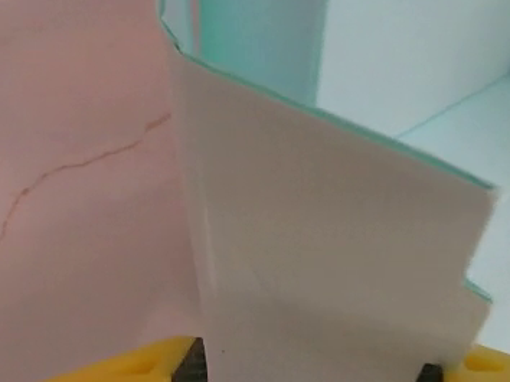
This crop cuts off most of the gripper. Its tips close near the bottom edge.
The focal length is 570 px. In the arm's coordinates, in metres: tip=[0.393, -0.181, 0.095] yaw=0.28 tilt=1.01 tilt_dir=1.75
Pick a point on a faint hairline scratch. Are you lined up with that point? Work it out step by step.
Faint hairline scratch: at (153, 124)
Where the gripper would land if lowered straight down: (309, 364)
Error right in the picture ~ -0.042 m
Error up in the picture ~ 0.092 m
Picture right, in the arm's axes = (cos(yaw), sin(yaw)) = (cos(0.28), sin(0.28)) = (0.961, 0.276)
Picture up, in the arm's axes = (-sin(yaw), cos(yaw)) = (-0.276, 0.961)
Move = error right * picture right + error up * picture up = -0.042 * (0.961, 0.276) + 0.092 * (-0.276, 0.961) = (-0.066, 0.077) m
New position = tip + move = (0.393, -0.181) + (-0.066, 0.077) = (0.327, -0.104) m
Distance to move = sqrt((-0.066)**2 + 0.077**2) = 0.101 m
Lined up (within 0.02 m)? 0.101 >= 0.02, so no
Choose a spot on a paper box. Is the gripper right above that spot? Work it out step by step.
Paper box: at (448, 126)
Where the gripper would land if lowered straight down: (309, 364)
Error right in the picture ~ 0.065 m
Error up in the picture ~ 0.100 m
Picture right, in the arm's axes = (cos(yaw), sin(yaw)) = (cos(0.28), sin(0.28)) = (0.961, 0.276)
Picture up, in the arm's axes = (-sin(yaw), cos(yaw)) = (-0.276, 0.961)
Move = error right * picture right + error up * picture up = 0.065 * (0.961, 0.276) + 0.100 * (-0.276, 0.961) = (0.035, 0.114) m
New position = tip + move = (0.393, -0.181) + (0.035, 0.114) = (0.428, -0.067) m
Distance to move = sqrt(0.035**2 + 0.114**2) = 0.119 m
Lined up (within 0.02 m)? 0.119 >= 0.02, so no
